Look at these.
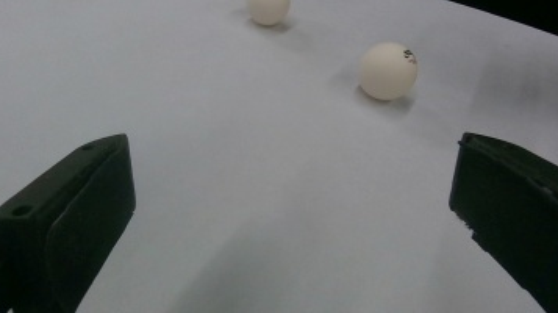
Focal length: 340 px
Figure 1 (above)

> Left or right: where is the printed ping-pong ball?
right
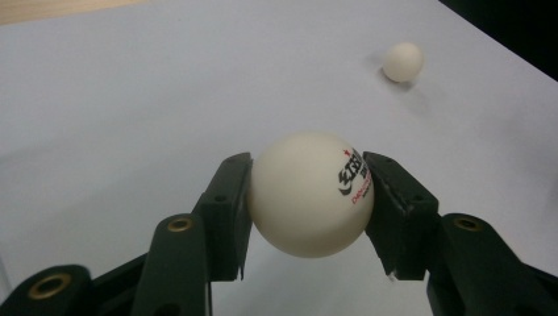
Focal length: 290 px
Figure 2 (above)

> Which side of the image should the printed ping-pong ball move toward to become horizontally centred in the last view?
left
